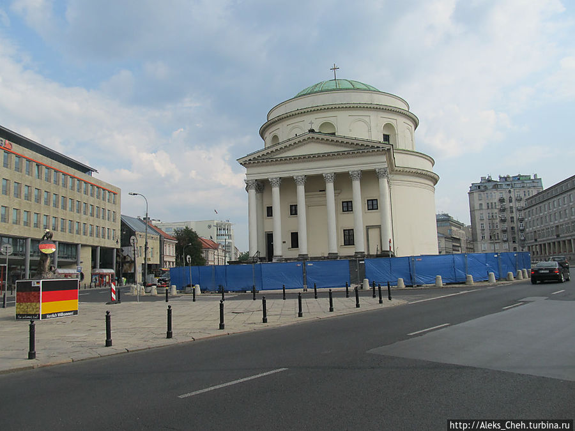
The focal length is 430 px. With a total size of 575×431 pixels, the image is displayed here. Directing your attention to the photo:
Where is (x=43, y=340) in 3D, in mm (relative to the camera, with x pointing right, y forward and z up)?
(-7149, 12586, -3654)

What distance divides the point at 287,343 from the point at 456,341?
3998 millimetres

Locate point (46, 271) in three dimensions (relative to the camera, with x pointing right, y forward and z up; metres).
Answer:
(-10.90, 19.39, -2.54)

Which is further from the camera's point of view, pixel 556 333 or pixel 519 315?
pixel 519 315

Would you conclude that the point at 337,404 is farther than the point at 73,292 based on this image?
No

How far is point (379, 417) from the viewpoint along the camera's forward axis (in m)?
5.27

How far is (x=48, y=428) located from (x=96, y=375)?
3.03 meters

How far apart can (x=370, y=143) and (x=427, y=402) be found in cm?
4017

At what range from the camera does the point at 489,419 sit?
514cm

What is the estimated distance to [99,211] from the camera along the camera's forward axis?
70.9 metres

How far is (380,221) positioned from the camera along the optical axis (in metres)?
47.6

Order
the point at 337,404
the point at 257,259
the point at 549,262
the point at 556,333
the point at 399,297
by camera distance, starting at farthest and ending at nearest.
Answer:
the point at 257,259
the point at 549,262
the point at 399,297
the point at 556,333
the point at 337,404

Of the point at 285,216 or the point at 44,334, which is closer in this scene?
the point at 44,334

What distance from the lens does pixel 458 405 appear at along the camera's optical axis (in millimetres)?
5645

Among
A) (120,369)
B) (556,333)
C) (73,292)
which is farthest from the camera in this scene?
(73,292)

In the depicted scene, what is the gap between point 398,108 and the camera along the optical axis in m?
56.3

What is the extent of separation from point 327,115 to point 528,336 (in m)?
46.7

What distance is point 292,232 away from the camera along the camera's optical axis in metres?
50.1

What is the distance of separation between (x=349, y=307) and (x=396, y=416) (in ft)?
45.3

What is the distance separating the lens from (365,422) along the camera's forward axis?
514 centimetres

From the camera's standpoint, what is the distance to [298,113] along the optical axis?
180 ft

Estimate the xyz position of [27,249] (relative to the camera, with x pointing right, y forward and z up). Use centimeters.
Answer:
(-3210, 5291, -425)

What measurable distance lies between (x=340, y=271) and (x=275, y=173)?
1767 centimetres
